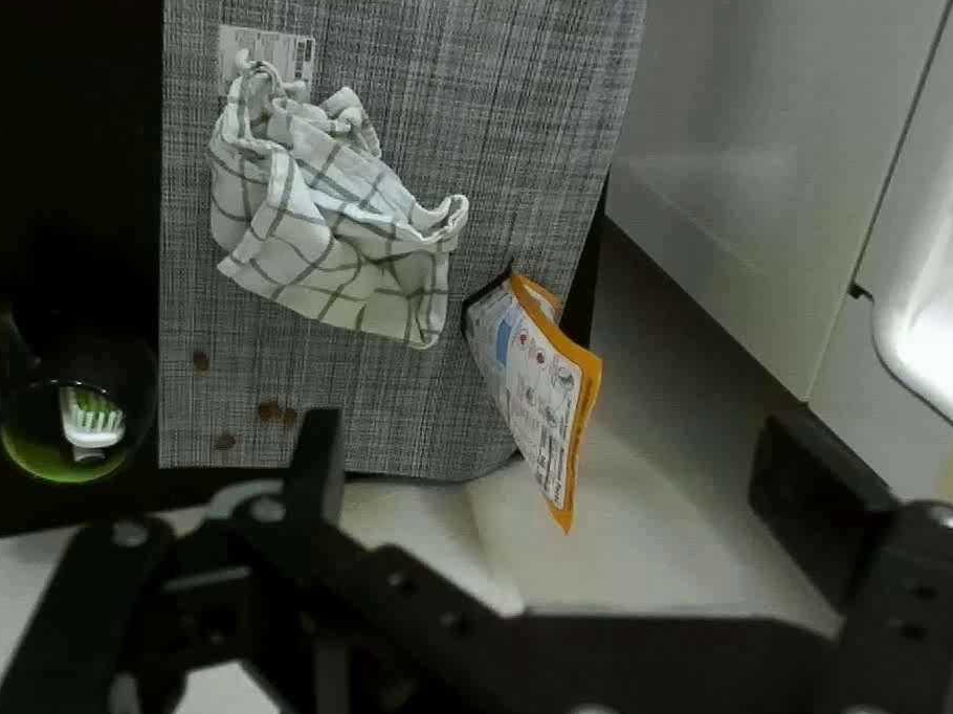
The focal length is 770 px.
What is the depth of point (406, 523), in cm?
69.4
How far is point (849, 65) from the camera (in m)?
0.541
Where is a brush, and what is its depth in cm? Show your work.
Pixel: (91, 418)
Opposite edges: (61, 425), (125, 418)
Size in pixels = sqrt((125 - 61)**2 + (425 - 418)**2) = 64 px
Physical size ~ 4.3 cm
Depth = focal length * physical size / size in pixels = 770 * 4.3 / 64 = 51.7 cm
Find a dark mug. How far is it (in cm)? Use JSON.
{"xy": [51, 465], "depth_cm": 53.1}
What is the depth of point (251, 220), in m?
0.487
